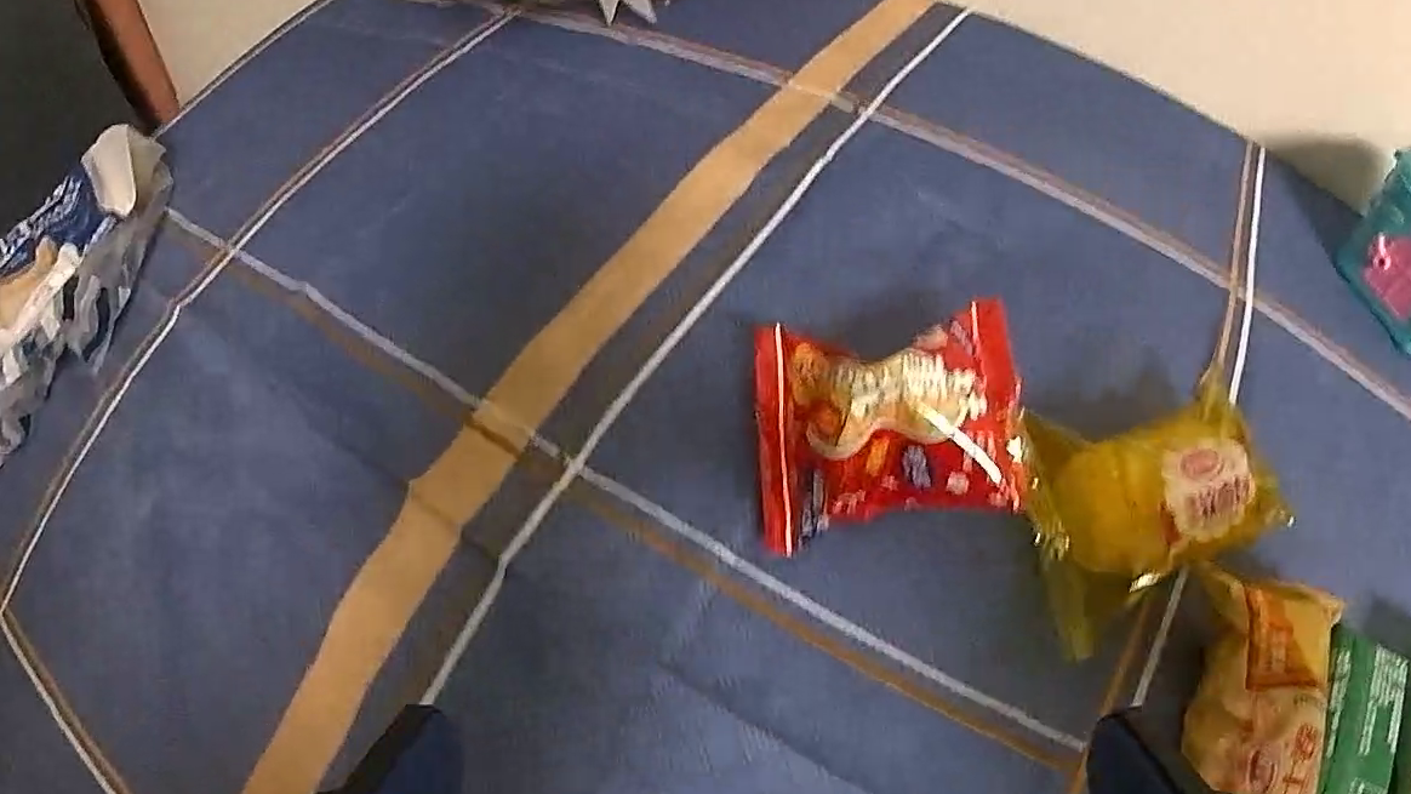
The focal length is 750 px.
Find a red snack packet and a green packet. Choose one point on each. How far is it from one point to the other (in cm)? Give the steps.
Red snack packet: pixel (918, 429), depth ~ 21.1 cm
Green packet: pixel (1369, 675), depth ~ 19.3 cm
Difference in the image plane ~ 18.6 cm
Depth difference = 21.1 - 19.3 = 1.8 cm
Straight-line distance = sqrt(difference in the image plane**2 + depth difference**2) = sqrt(18.6**2 + 1.8**2) = 18.7 cm
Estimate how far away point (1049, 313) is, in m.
0.28
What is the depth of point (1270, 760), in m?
0.17
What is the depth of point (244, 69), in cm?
36.4
